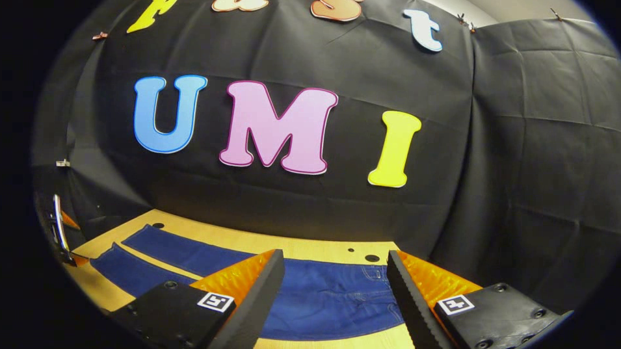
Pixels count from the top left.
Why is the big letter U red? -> It isn't red; it's blue.
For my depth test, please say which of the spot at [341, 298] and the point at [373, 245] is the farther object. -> I'd go with the point at [373, 245].
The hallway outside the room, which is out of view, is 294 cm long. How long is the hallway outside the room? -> 294 cm
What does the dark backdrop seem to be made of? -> It seems to be made of fabric.
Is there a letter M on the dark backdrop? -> Yes, there is a letter M on the backdrop.
